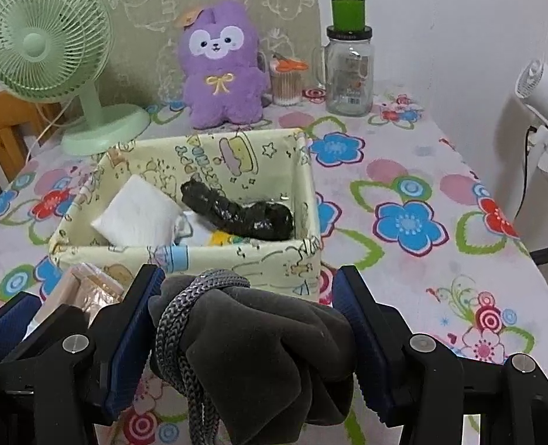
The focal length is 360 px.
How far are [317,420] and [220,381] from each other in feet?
0.118

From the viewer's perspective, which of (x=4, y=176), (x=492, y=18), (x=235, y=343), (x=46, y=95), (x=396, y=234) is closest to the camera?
(x=235, y=343)

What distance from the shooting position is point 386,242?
0.345 metres

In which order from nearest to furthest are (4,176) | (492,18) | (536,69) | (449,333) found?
1. (449,333)
2. (536,69)
3. (492,18)
4. (4,176)

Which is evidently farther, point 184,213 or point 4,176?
point 4,176

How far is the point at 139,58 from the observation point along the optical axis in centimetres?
60.6

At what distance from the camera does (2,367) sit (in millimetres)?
66

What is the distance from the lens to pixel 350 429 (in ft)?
0.709

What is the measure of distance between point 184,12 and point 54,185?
0.380m

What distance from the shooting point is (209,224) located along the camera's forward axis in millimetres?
372

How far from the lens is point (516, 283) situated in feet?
0.935

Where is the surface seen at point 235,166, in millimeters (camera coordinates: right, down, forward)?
(-38, -54, 347)

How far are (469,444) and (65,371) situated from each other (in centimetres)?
25.4

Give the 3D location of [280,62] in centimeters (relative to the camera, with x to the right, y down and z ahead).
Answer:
(1.3, -26.1, 55.3)

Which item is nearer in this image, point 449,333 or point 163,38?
point 449,333

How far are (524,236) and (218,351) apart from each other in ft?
4.224

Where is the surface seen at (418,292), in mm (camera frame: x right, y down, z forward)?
(127, 63, 296)

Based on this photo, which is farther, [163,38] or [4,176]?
[4,176]

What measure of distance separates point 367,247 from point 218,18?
449mm

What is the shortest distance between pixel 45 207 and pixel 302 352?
47.8 centimetres

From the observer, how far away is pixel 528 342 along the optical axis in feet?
0.781

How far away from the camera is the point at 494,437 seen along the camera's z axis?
0.059m

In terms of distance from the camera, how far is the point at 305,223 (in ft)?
0.792
